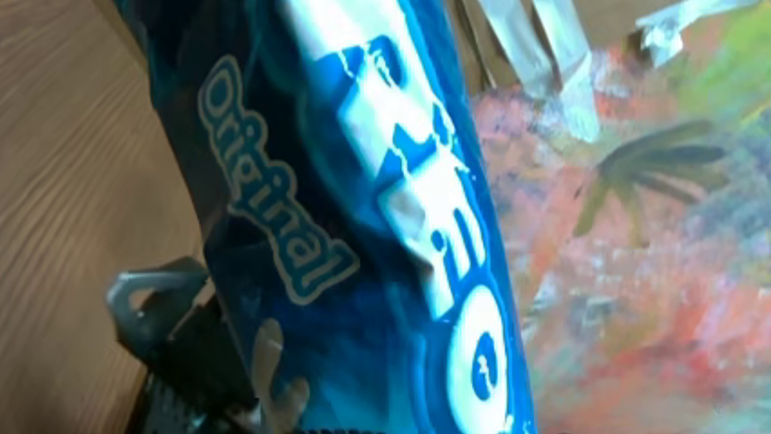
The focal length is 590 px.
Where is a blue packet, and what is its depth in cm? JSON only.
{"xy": [292, 28], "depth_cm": 6.7}
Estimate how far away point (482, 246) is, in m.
0.077
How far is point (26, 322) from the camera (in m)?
0.496
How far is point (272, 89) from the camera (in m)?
0.069
